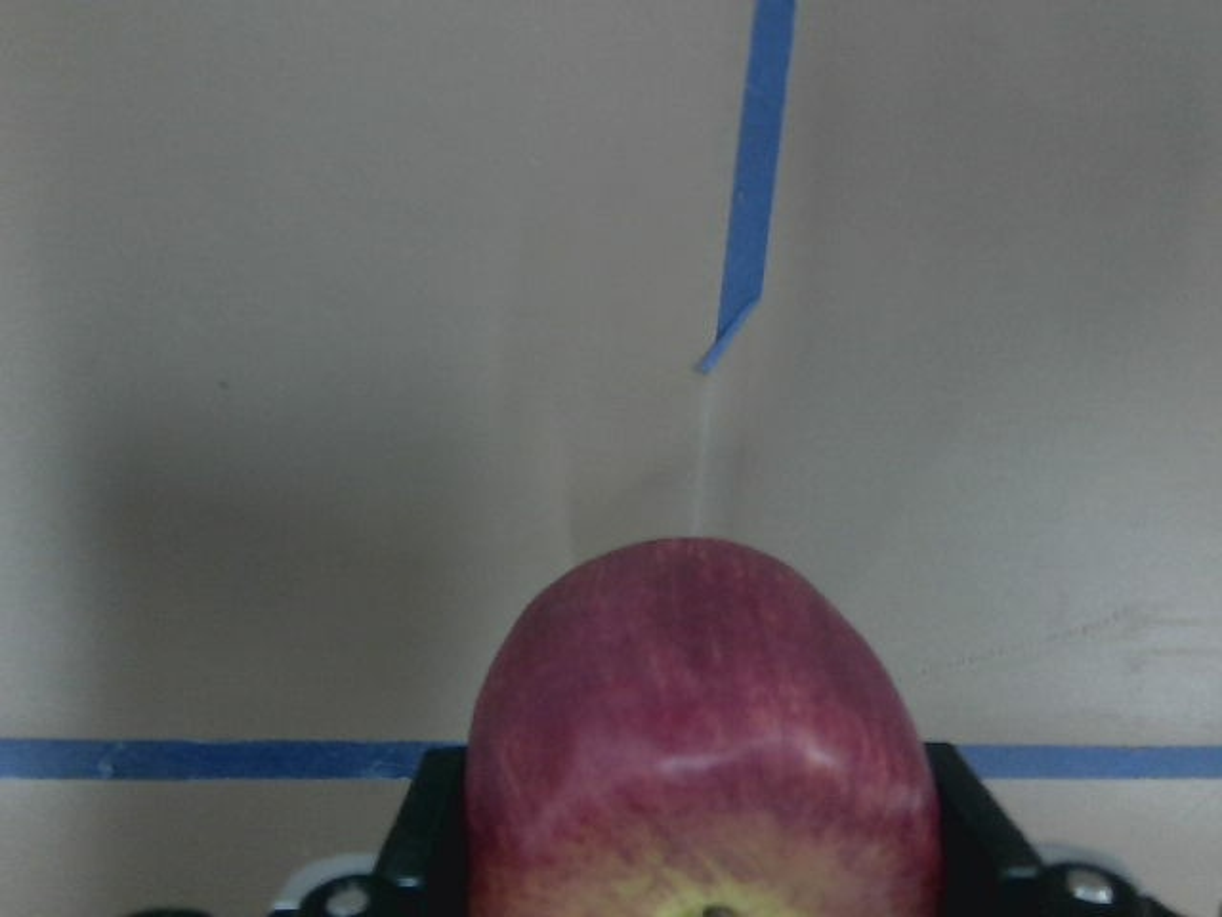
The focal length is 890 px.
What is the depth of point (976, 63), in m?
0.206
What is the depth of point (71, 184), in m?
0.183
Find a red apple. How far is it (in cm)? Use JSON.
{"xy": [694, 746], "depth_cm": 11.3}
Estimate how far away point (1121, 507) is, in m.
0.230
